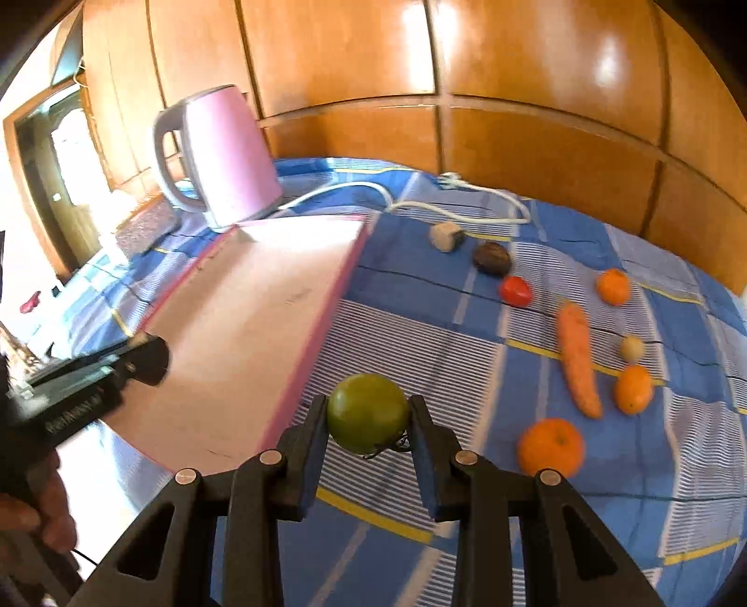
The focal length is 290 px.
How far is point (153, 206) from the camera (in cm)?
44.6
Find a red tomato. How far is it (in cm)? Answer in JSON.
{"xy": [515, 291], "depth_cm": 22.5}
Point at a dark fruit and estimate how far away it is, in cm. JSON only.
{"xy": [491, 257], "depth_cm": 25.8}
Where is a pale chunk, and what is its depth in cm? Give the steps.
Pixel: (446, 236)
Edge pixels: (434, 224), (456, 246)
Span in the image = √((456 - 434)² + (246 - 224)²) = 31 px
Real span ≈ 3.3 cm
Distance from the camera = focal length × real span / span in the image = 290 × 3.3 / 31 = 30.9 cm
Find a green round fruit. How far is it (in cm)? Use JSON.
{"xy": [368, 413], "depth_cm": 10.1}
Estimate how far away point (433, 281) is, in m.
0.266
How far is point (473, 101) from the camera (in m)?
0.320
